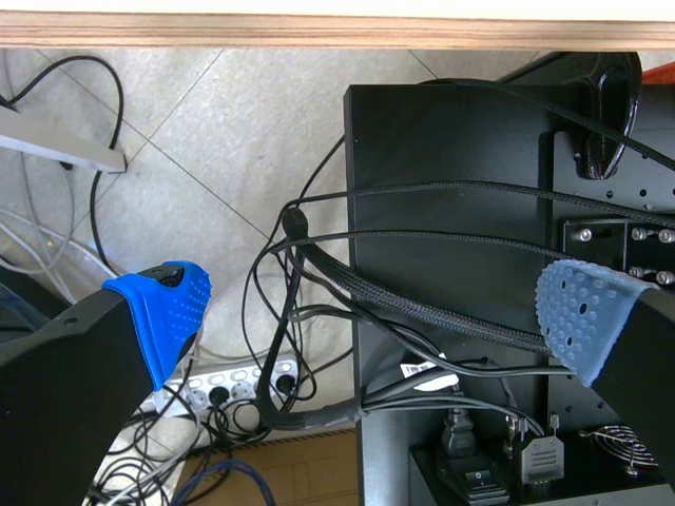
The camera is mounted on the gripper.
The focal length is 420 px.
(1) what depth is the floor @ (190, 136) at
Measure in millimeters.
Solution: About 782 mm.
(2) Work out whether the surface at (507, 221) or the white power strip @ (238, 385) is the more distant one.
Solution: That's the white power strip @ (238, 385).
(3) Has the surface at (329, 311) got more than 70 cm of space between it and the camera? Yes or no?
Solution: No
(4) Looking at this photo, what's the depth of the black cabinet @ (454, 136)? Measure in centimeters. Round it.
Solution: Its depth is about 31 cm.
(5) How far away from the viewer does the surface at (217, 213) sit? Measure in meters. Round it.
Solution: Around 0.81 m.
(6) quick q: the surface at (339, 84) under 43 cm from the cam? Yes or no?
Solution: No
